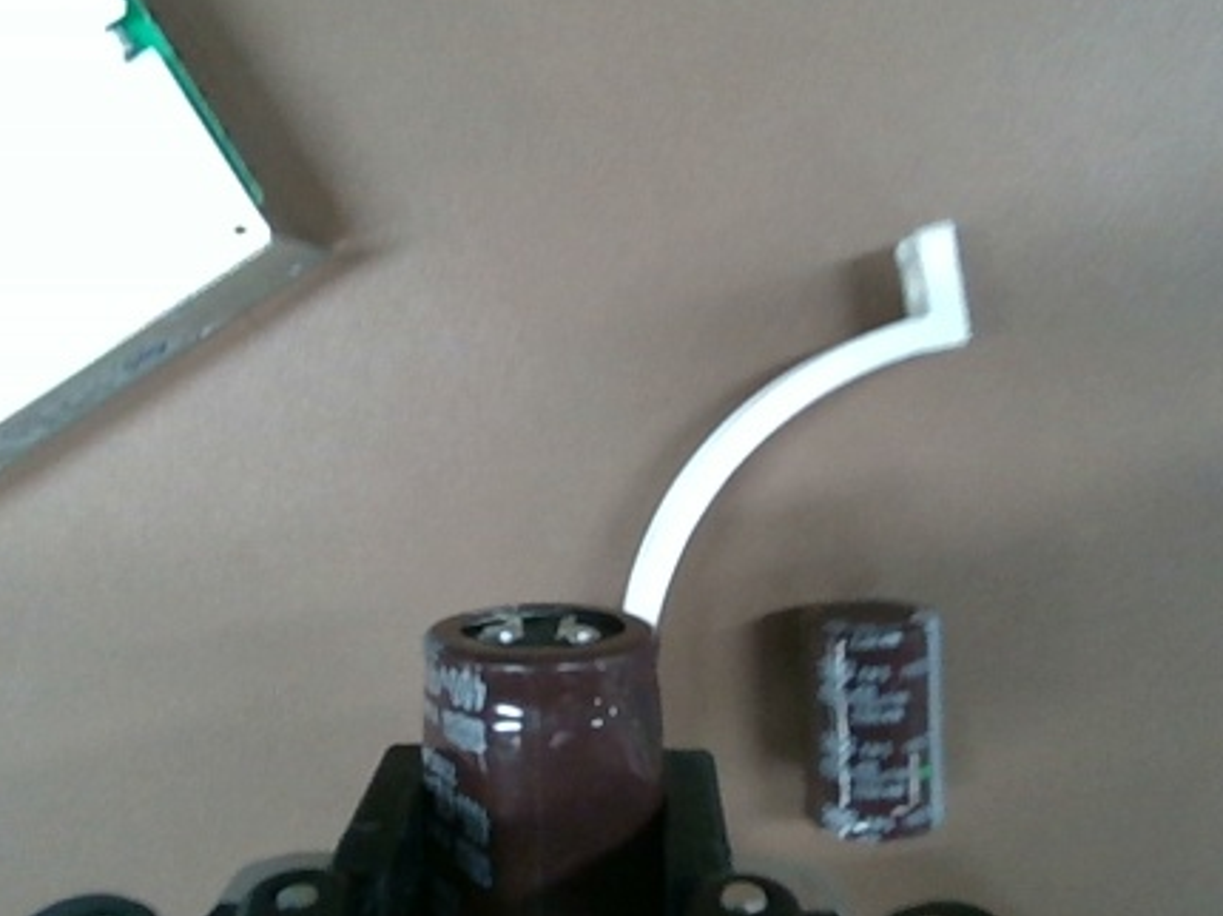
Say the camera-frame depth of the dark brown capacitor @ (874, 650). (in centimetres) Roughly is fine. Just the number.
23
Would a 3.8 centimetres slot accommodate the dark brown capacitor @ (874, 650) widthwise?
yes
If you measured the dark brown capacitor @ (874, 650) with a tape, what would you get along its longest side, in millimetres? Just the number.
50
